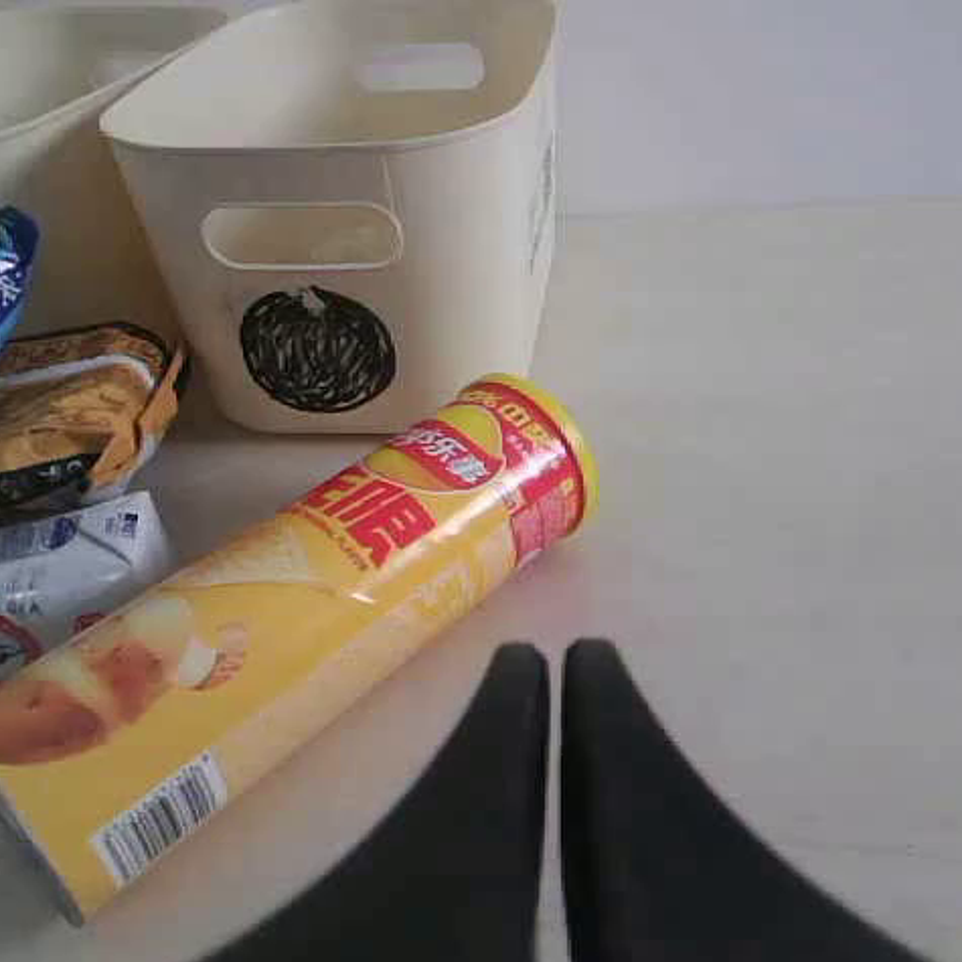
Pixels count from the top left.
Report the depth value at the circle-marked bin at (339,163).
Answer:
14.6 inches
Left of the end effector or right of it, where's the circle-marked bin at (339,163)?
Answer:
left
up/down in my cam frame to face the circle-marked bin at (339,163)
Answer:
up
